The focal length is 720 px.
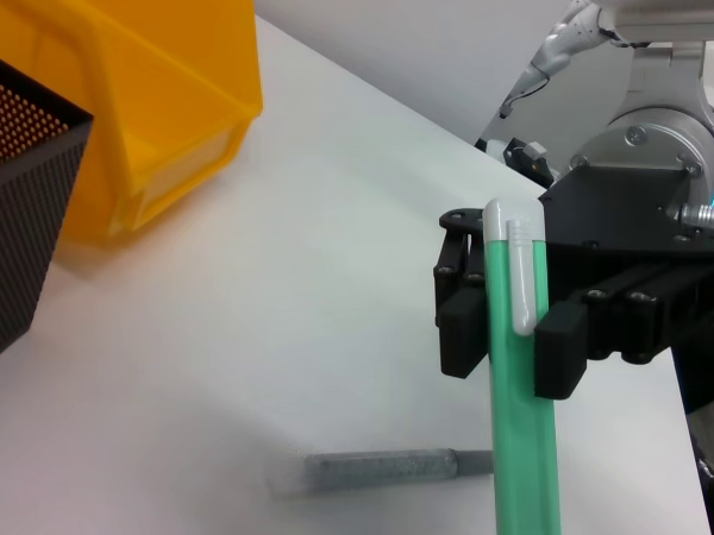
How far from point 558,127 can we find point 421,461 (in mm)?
2144

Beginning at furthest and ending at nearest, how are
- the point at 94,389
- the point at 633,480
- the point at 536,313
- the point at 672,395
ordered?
1. the point at 672,395
2. the point at 633,480
3. the point at 94,389
4. the point at 536,313

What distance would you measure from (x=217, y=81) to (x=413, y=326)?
0.610 ft

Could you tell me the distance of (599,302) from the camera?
0.701 ft

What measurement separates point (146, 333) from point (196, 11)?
0.185m

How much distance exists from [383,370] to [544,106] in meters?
2.064

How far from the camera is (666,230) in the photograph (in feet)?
0.809

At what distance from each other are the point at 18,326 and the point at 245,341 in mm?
109

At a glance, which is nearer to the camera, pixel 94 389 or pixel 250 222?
pixel 94 389

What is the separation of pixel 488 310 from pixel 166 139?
0.915ft

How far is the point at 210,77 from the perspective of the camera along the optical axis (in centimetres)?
42.1

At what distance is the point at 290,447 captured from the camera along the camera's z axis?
0.329 metres

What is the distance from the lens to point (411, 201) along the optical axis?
0.571 m

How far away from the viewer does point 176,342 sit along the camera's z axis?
0.344 m

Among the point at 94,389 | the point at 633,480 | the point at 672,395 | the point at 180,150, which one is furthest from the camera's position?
the point at 672,395

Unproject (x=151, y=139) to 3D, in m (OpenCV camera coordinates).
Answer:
(-0.123, -0.077, 0.436)

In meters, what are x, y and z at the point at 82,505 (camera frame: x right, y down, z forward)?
(-0.099, 0.087, 0.264)

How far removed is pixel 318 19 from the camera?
73.9 cm

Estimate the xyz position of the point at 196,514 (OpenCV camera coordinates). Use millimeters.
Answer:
(-62, 96, 282)

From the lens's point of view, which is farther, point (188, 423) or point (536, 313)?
point (188, 423)

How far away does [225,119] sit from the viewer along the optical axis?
399 mm

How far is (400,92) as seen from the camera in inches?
30.07
